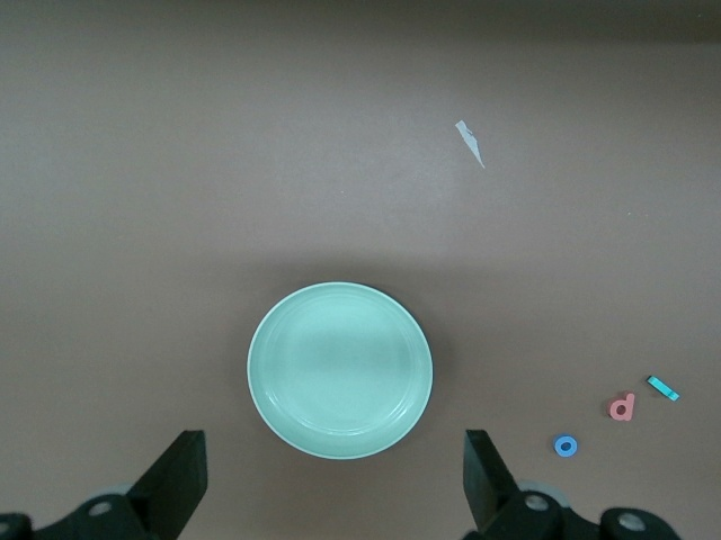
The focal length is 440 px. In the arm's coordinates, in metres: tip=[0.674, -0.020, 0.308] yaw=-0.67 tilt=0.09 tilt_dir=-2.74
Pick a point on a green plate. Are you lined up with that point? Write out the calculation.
Green plate: pixel (341, 366)
Spot straight below the gripper: (365, 288)
Offset right in the picture ≈ -0.029 m
Offset up in the picture ≈ -0.092 m
Picture right, in the arm's axes = (cos(yaw), sin(yaw)) = (cos(-0.67), sin(-0.67)) = (0.784, -0.621)
Picture up, in the arm's axes = (-sin(yaw), cos(yaw)) = (0.621, 0.784)
Move = offset right * picture right + offset up * picture up = -0.029 * (0.784, -0.621) + (-0.092) * (0.621, 0.784) = (-0.080, -0.054) m
New position = tip + move = (0.674, -0.020) + (-0.080, -0.054) = (0.594, -0.074) m
Distance to move = sqrt((-0.080)^2 + (-0.054)^2) = 0.097 m
Lined up (within 0.02 m)? 0.097 >= 0.02, so no
